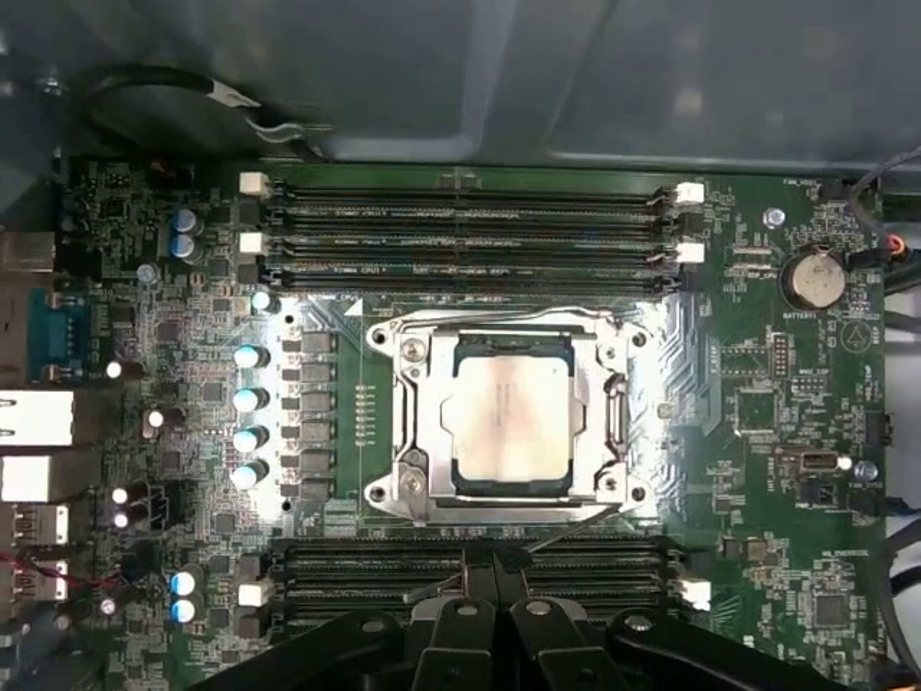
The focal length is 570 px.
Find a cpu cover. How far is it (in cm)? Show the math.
Pixel: (420, 418)
Edge pixels: (393, 415), (628, 415)
Size in pixels = 628 - 393 = 235 px
Real size: about 8.3 cm
Distance = focal length * real size / size in pixels = 570 * 8.3 / 235 = 20.1 cm
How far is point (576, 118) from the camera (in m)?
0.174
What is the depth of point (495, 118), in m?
0.175
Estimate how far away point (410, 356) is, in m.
0.199
